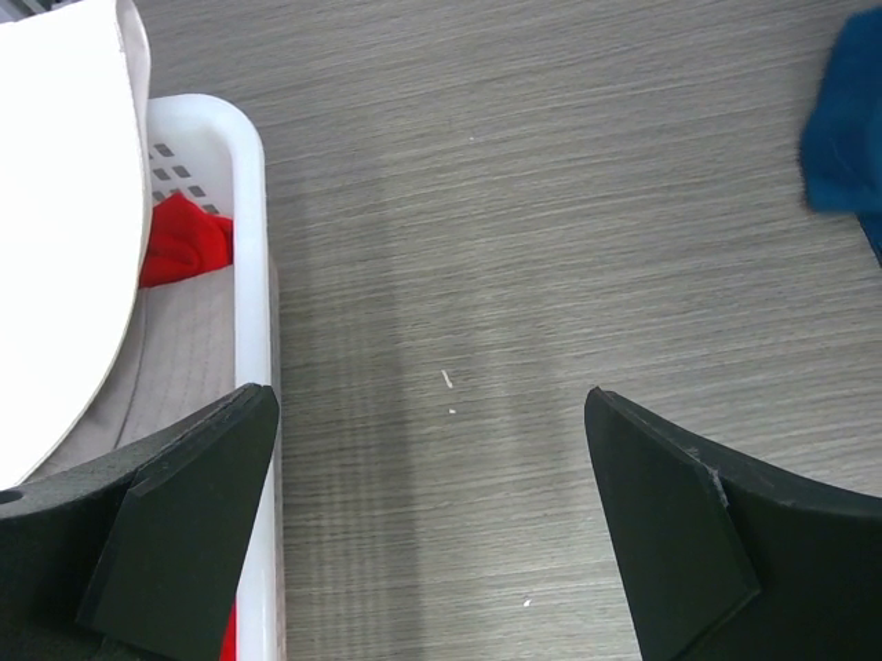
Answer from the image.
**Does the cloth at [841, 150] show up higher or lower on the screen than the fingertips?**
higher

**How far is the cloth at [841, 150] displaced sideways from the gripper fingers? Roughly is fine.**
211 mm to the right

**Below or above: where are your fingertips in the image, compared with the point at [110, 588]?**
above

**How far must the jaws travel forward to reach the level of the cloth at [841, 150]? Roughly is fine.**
approx. 167 mm

